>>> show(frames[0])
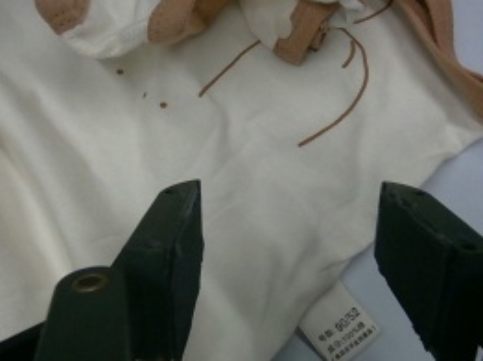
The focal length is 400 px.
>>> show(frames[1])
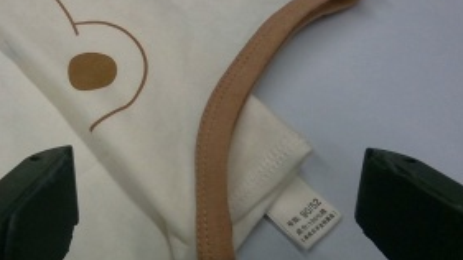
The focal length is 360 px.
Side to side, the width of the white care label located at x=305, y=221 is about 21 mm.
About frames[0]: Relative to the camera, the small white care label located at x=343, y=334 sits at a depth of 126 mm.
